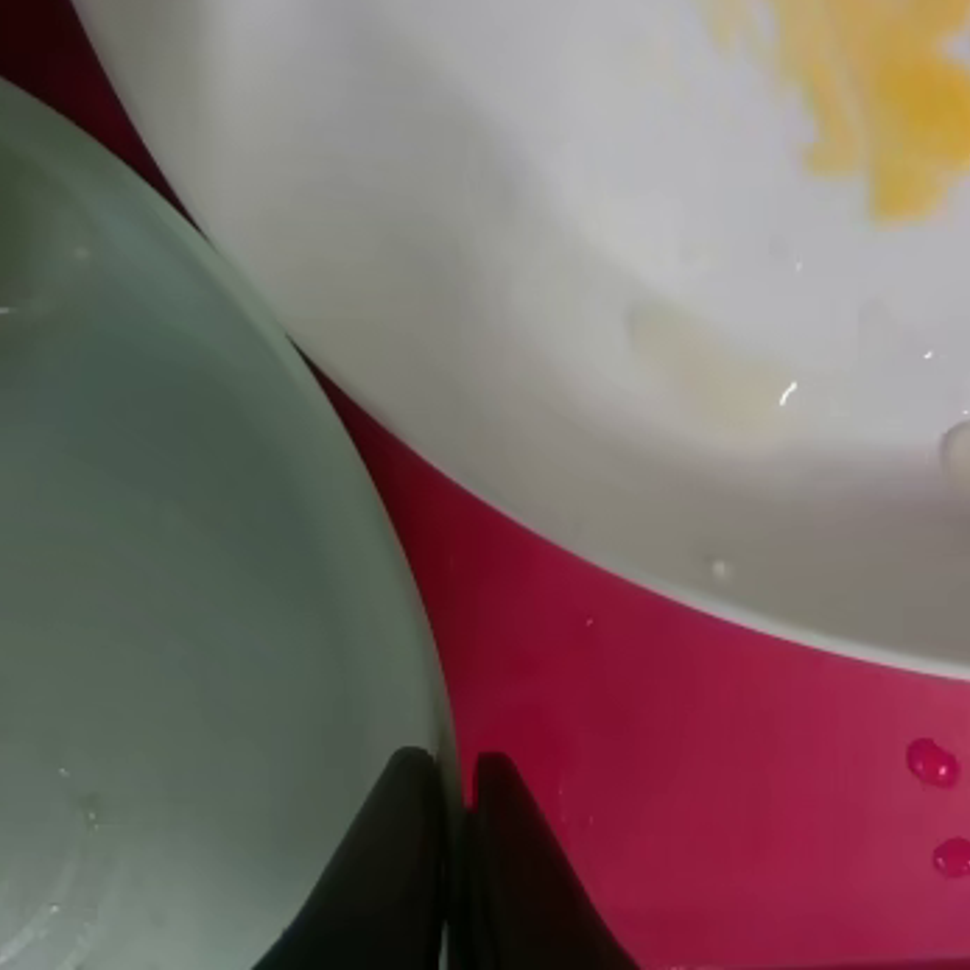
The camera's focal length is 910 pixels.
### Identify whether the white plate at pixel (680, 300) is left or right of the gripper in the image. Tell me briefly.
I'm going with right.

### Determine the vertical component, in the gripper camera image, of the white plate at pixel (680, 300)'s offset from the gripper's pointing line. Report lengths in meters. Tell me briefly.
Should be 0.047 m up.

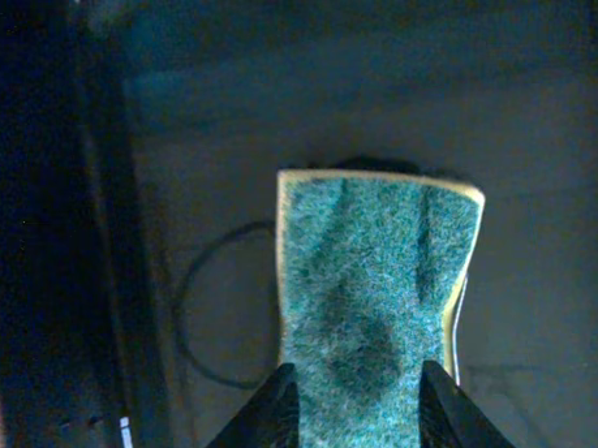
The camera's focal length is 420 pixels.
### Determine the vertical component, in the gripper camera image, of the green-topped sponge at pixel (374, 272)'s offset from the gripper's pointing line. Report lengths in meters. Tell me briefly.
Should be 0.015 m up.

